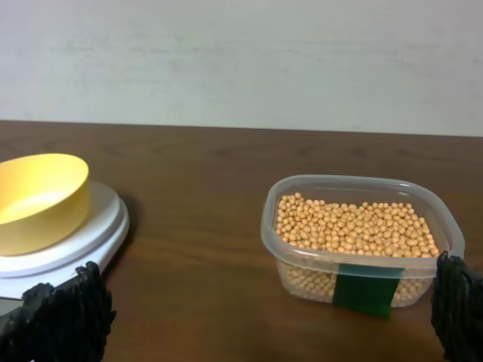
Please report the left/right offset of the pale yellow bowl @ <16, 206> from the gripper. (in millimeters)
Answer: Approximately 258 millimeters left.
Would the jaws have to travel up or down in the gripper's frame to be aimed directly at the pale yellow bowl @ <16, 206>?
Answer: Move the gripper down.
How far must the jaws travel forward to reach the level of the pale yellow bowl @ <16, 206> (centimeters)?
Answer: 22.1 centimeters in the pointing direction.
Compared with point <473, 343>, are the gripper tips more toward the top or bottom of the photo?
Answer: The gripper tips are closer to the top edge than point <473, 343>.
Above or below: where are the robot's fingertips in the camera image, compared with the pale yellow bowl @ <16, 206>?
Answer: The robot's fingertips appear below the pale yellow bowl @ <16, 206> in the camera image.
